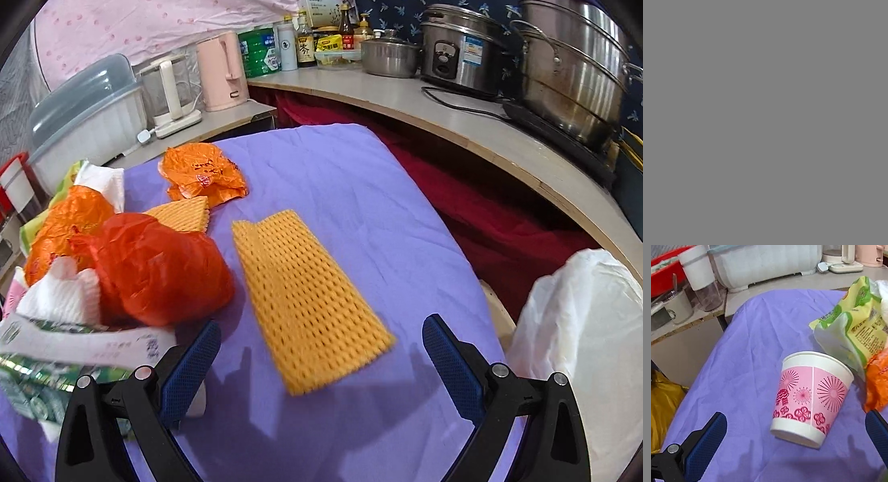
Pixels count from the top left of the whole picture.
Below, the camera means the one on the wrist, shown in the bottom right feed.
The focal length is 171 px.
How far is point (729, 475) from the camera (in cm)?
14.7
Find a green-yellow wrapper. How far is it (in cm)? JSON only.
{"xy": [852, 323], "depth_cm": 17.4}
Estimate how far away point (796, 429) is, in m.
0.133
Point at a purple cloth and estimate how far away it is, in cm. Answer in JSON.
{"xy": [766, 472], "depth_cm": 14.8}
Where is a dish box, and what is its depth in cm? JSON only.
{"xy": [764, 246], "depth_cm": 42.5}
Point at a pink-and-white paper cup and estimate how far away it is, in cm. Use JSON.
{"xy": [812, 398], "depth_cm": 14.8}
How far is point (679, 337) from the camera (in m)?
0.456
